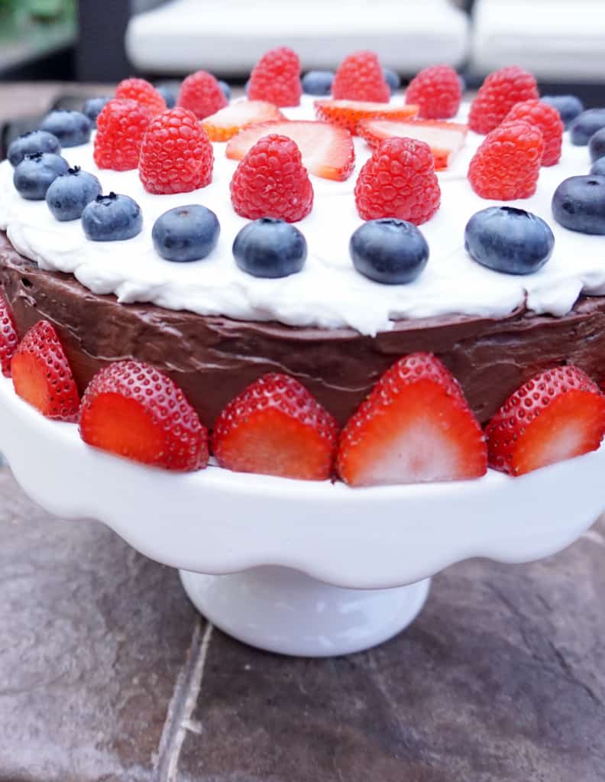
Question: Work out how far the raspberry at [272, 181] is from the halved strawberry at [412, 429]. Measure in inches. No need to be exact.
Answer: Straight line: 3 in.

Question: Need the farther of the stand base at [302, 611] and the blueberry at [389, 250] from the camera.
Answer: Probably the stand base.

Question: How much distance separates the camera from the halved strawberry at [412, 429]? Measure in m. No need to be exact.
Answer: Somewhere near 0.28 m.

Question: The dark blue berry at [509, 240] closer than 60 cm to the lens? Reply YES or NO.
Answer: YES

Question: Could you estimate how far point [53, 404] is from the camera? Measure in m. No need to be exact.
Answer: Maybe 0.30 m.

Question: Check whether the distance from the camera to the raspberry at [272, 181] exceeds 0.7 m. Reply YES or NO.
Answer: NO

